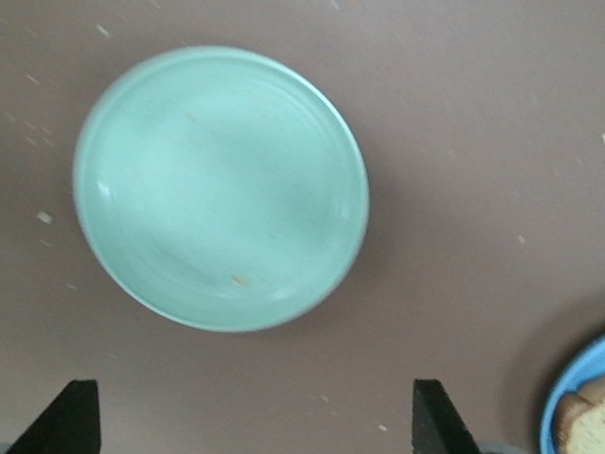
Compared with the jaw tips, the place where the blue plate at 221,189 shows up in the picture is higher.
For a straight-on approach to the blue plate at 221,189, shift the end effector 1.6 inches left and 1.7 inches up.
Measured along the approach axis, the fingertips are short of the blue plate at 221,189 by 8.7 inches.
